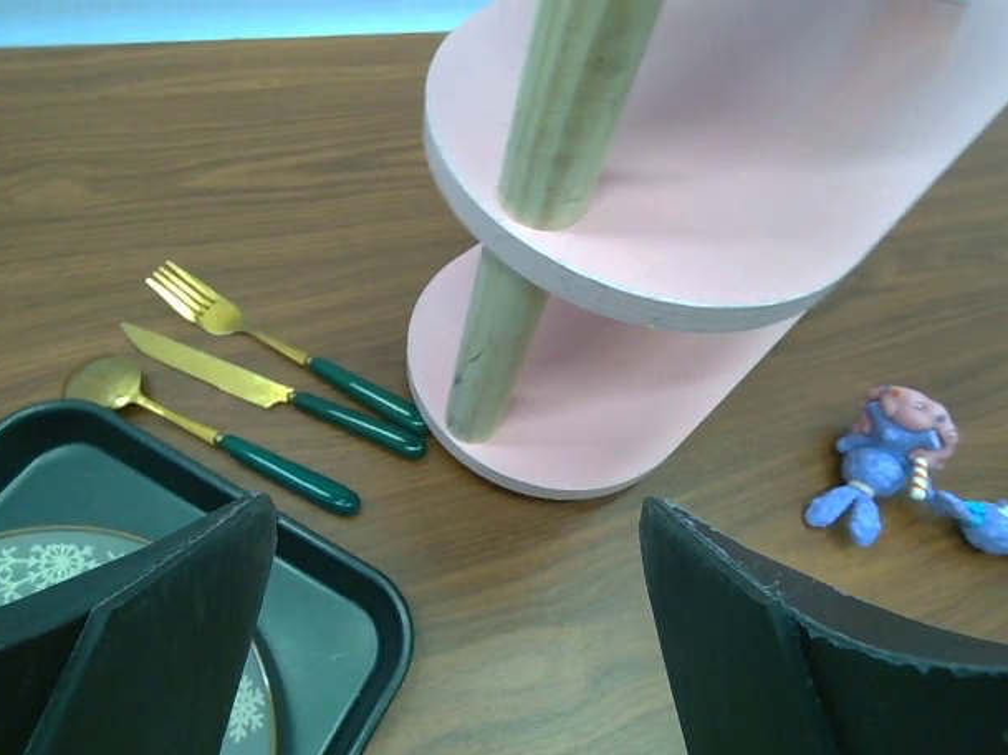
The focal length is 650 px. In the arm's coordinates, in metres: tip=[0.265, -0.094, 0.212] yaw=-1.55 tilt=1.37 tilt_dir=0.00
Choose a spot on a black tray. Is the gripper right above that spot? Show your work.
Black tray: at (63, 462)
Going straight down, the gripper lands at: (420, 654)
Gap right in the picture ≈ -0.192 m
Gap up in the picture ≈ 0.089 m
Picture right, in the arm's axes = (cos(yaw), sin(yaw)) = (cos(-1.55), sin(-1.55)) = (0.021, -1.000)
Picture up, in the arm's axes = (-sin(yaw), cos(yaw)) = (1.000, 0.021)
Move = gap right * picture right + gap up * picture up = -0.192 * (0.021, -1.000) + 0.089 * (1.000, 0.021) = (0.085, 0.194) m
New position = tip + move = (0.265, -0.094) + (0.085, 0.194) = (0.350, 0.100) m
Distance to move = sqrt(0.085^2 + 0.194^2) = 0.212 m
Lined up (within 0.02 m)? 0.212 >= 0.02, so no
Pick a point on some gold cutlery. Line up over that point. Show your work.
Gold cutlery: at (189, 297)
Going straight down, the gripper lands at: (420, 654)
Gap right in the picture ≈ -0.153 m
Gap up in the picture ≈ 0.202 m
Picture right, in the arm's axes = (cos(yaw), sin(yaw)) = (cos(-1.55), sin(-1.55)) = (0.021, -1.000)
Picture up, in the arm's axes = (-sin(yaw), cos(yaw)) = (1.000, 0.021)
Move = gap right * picture right + gap up * picture up = -0.153 * (0.021, -1.000) + 0.202 * (1.000, 0.021) = (0.199, 0.157) m
New position = tip + move = (0.265, -0.094) + (0.199, 0.157) = (0.464, 0.063) m
Distance to move = sqrt(0.199^2 + 0.157^2) = 0.253 m
Already lined up (within 0.02 m)? 0.253 >= 0.02, so no
